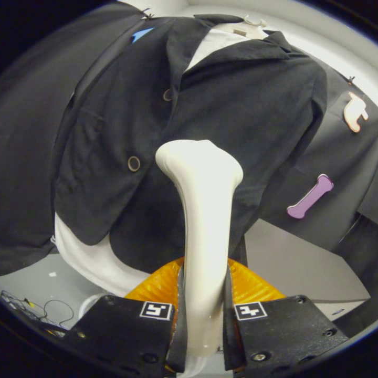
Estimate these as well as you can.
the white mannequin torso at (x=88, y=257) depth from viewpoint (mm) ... 263
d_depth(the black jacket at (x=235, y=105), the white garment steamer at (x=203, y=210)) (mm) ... 81
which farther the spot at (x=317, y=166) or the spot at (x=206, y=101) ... spot at (x=317, y=166)
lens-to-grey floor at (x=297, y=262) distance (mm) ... 272
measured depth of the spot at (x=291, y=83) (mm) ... 181
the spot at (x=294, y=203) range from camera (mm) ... 706
